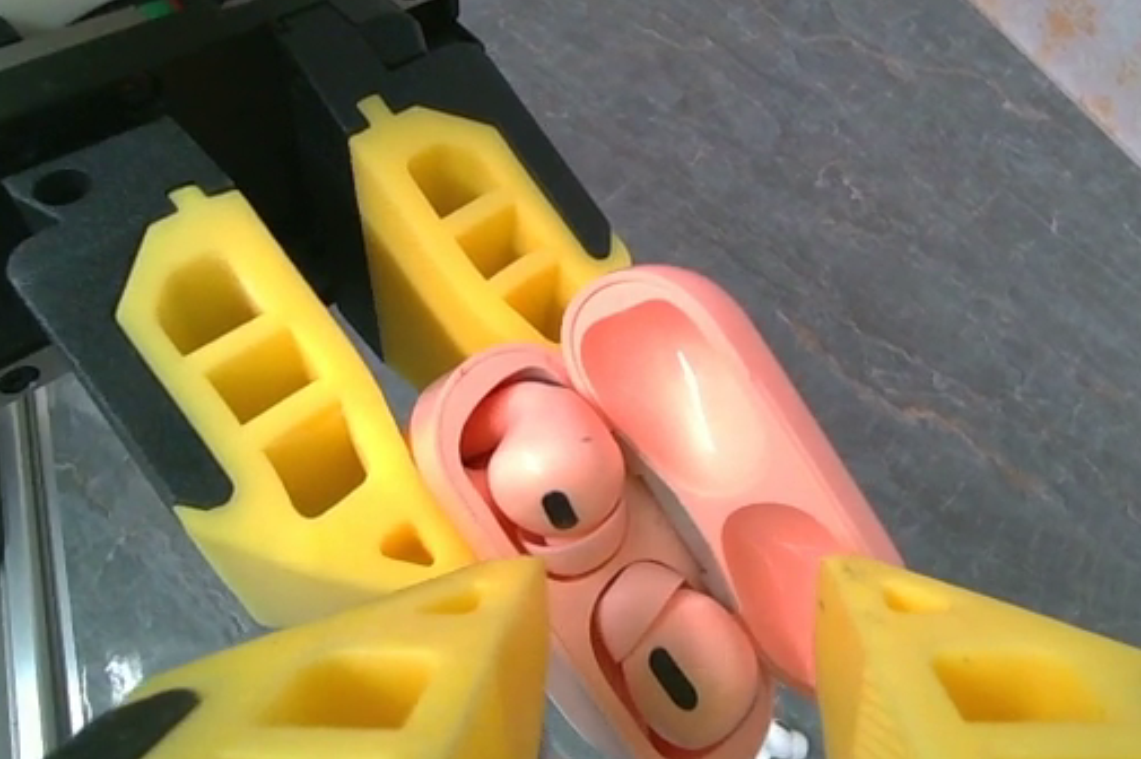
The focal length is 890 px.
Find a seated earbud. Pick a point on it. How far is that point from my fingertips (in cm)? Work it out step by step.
Where the fingertips would meet: at (683, 595), depth ≈ 9.3 cm
Seated earbud: at (683, 653), depth ≈ 10.1 cm
Forward = object depth - fingertip depth = 10.1 - 9.3 = 0.8 cm
Right of the fingertips ≈ 0.0 cm
Down from the fingertips ≈ 1.0 cm
Total distance = sqrt(forward^2 + right^2 + down^2) = sqrt(0.8^2 + 0.0^2 + 1.0^2) = 1.3 cm
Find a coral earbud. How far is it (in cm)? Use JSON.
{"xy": [559, 468], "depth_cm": 9.6}
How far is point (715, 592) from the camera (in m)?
0.108
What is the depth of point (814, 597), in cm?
10.2
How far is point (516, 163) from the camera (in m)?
0.130
